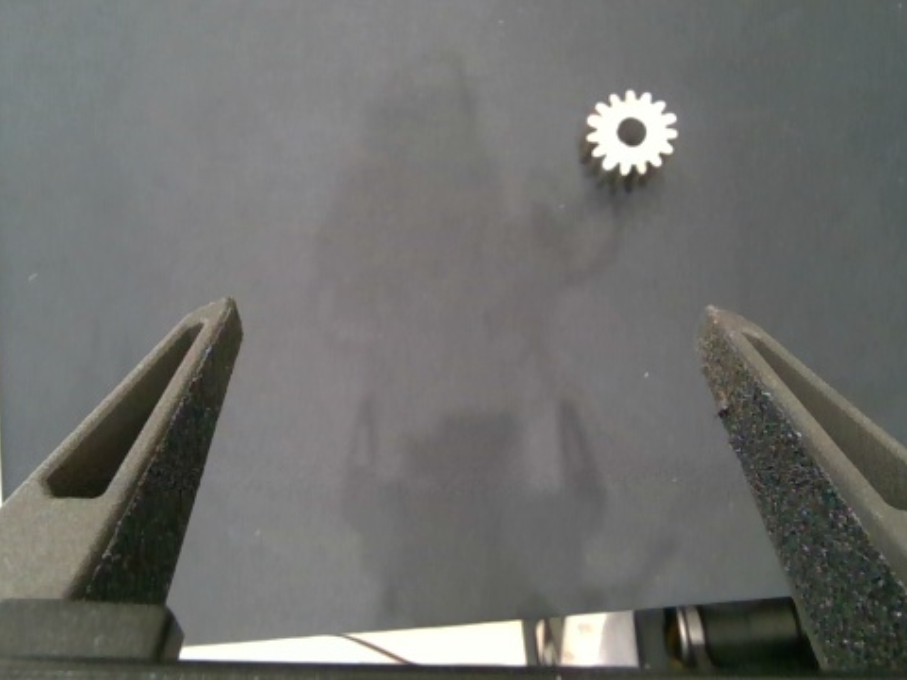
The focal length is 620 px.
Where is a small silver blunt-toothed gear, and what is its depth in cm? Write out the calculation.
Pixel: (630, 135)
Endpoints: (598, 171), (657, 102)
Apparent size = √((657 - 598)² + (171 - 102)²) = 91 px
Real size ≈ 4.3 cm
Depth = focal length · real size / apparent size = 620 · 4.3 / 91 = 29.3 cm
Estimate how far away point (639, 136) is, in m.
0.307
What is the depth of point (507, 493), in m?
0.313
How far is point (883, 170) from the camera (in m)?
0.310
